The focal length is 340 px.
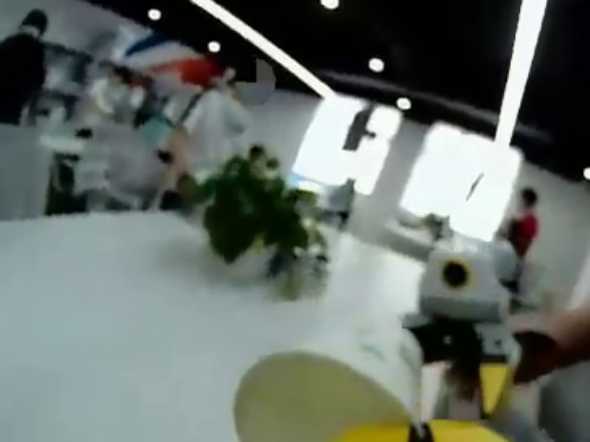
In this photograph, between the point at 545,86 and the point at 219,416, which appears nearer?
the point at 219,416

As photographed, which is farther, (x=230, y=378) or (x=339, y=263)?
(x=339, y=263)

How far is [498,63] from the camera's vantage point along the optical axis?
3018mm

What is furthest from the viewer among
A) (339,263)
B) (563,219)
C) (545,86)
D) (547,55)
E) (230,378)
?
(563,219)

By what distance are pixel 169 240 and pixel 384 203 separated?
438.5 centimetres

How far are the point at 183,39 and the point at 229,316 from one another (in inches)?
215.63

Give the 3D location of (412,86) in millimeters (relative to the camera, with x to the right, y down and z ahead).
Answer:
(1556, -2006, 4578)

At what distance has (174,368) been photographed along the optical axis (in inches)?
19.14

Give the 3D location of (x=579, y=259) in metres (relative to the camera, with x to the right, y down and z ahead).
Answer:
(4.114, 0.458, 3.792)

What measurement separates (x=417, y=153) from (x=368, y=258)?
12.538ft

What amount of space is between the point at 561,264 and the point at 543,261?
302 millimetres

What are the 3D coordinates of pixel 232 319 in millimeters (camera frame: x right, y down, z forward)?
(-138, 196, 697)

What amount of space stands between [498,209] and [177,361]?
4988 millimetres

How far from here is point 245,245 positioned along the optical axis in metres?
0.865

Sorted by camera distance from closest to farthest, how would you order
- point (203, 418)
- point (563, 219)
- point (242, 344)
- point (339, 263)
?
1. point (203, 418)
2. point (242, 344)
3. point (339, 263)
4. point (563, 219)

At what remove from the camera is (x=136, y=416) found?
14.31 inches

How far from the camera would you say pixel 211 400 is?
439 millimetres

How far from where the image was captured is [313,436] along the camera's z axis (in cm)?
10.0

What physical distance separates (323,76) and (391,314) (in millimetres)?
5007

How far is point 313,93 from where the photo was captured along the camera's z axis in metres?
5.666

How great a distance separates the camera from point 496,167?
4469 millimetres

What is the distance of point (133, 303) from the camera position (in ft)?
2.091

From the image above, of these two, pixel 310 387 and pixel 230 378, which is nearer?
pixel 310 387
